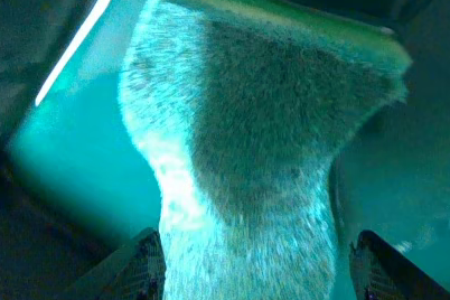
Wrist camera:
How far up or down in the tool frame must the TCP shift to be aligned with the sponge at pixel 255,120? up by 1.1 inches
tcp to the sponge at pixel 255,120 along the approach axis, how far 0.9 inches
